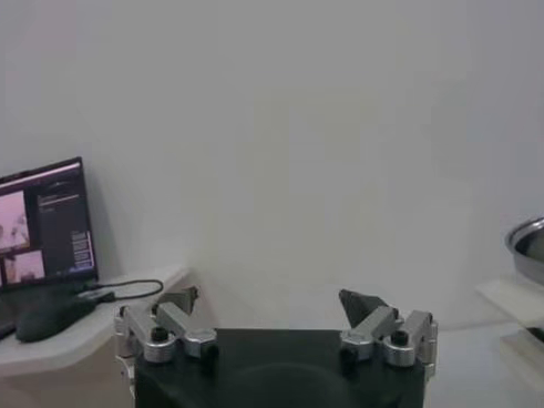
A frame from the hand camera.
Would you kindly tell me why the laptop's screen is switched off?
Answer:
It's actually on, showing images and text.
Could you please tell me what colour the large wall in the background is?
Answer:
The wall is a pale greyish white.
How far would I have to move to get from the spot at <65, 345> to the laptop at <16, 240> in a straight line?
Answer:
I'd say 46.2 centimetres.
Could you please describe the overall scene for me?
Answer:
A black gripper body with two metal-linked fingers reaches in from the bottom of the view, facing a plain, pale wall. On the left, an open laptop sits on a white surface with a dark object and a cable beside it. On the right, part of a metallic, rounded vessel is visible at the edge above some pale surfaces.
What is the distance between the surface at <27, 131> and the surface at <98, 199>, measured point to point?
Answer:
Somewhere around 22.4 centimetres.
